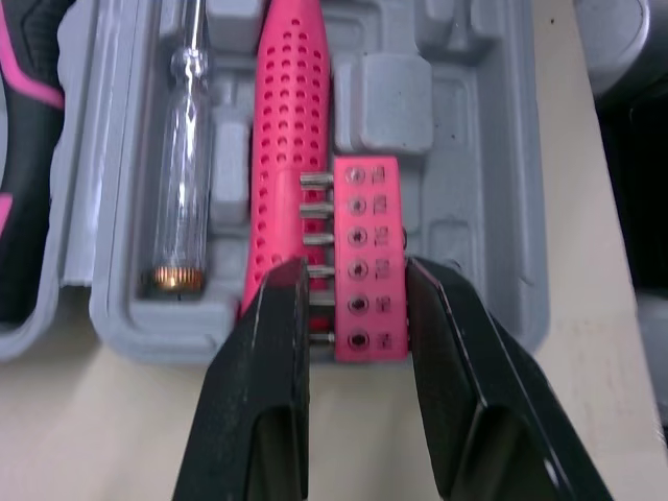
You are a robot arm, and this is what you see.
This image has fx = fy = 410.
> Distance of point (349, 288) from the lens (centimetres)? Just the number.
9.7
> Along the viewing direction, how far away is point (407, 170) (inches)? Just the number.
4.9
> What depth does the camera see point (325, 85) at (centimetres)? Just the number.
12.2
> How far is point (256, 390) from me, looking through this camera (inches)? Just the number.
2.4
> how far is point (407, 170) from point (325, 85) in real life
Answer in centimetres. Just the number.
3.6
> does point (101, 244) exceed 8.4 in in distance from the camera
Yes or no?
no
